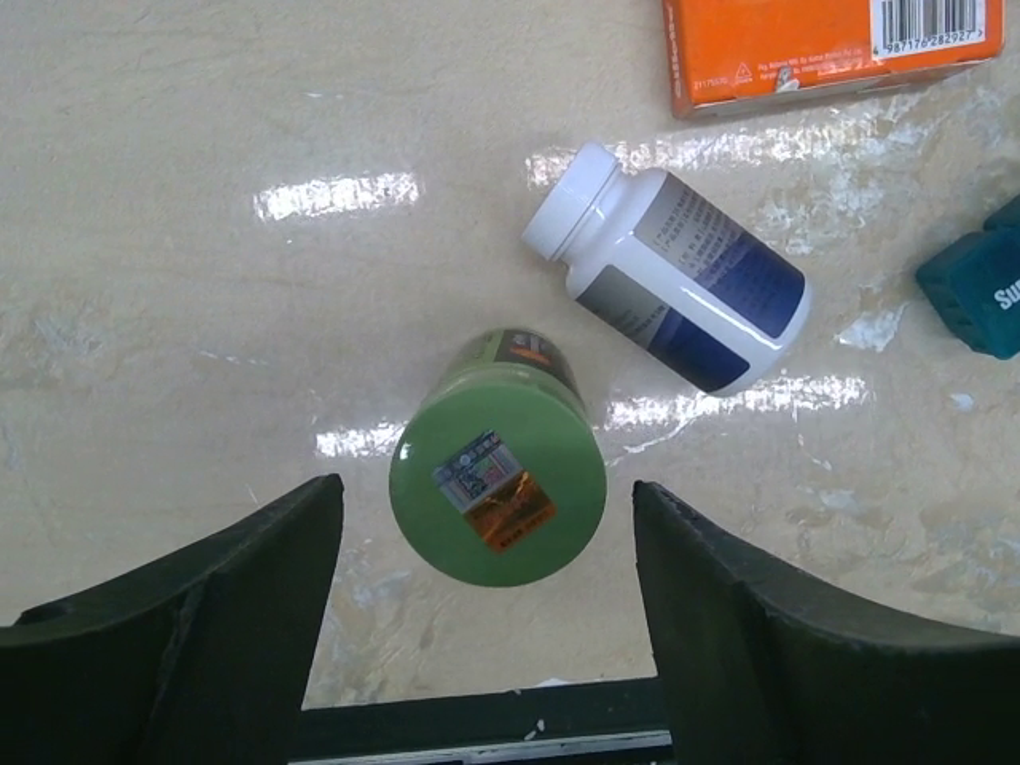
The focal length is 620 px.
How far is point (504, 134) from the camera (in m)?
0.224
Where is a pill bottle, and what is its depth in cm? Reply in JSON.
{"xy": [663, 266], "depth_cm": 18.3}
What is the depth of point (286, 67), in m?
0.221
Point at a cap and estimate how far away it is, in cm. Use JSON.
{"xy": [571, 198], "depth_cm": 18.5}
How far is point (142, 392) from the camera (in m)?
0.246
